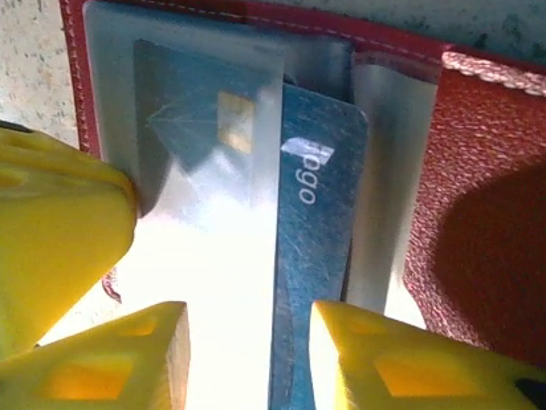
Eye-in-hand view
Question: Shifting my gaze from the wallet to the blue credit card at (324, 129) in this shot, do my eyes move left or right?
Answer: left

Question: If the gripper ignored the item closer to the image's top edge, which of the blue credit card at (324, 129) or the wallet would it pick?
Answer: the wallet

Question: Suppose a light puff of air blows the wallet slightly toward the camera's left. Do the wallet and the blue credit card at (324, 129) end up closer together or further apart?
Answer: closer together

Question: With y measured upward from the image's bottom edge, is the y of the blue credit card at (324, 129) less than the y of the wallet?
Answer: no

